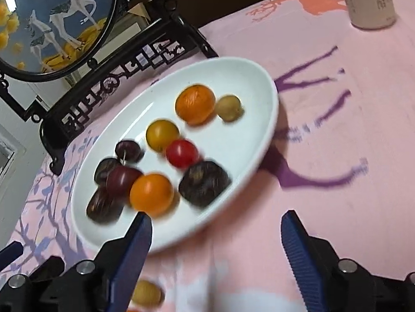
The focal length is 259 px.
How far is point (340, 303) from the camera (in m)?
0.06
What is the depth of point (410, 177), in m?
0.14
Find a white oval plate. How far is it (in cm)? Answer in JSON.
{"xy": [247, 77], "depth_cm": 26.6}
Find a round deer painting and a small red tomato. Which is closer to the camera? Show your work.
Round deer painting: pixel (48, 2), depth ≈ 32.3 cm
Small red tomato: pixel (182, 152), depth ≈ 22.7 cm
Comparison: 22.7 < 32.3
Answer: small red tomato
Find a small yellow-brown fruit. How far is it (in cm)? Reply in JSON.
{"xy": [147, 293], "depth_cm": 16.6}
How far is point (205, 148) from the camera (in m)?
0.26
